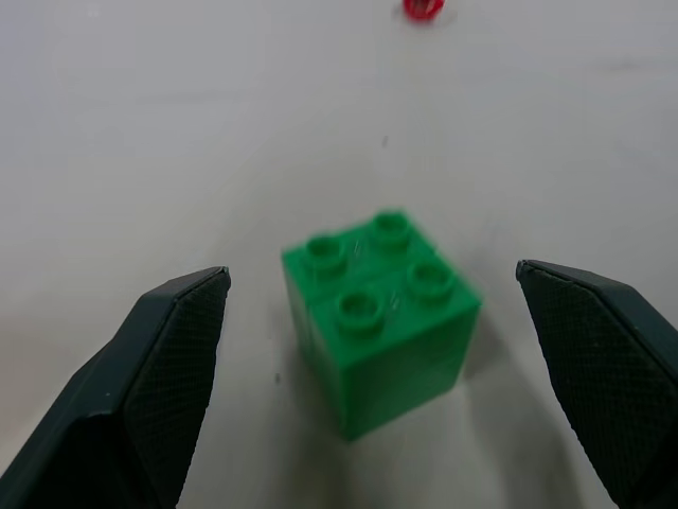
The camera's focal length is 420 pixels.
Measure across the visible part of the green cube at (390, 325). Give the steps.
Actual size ≈ 4.9 cm
Opposite edges: (344, 230), (427, 401)
Size in the image = √((427 - 344)² + (401 - 230)²) = 190 px
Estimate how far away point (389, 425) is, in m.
0.106
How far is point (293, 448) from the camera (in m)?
0.101
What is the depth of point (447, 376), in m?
0.105
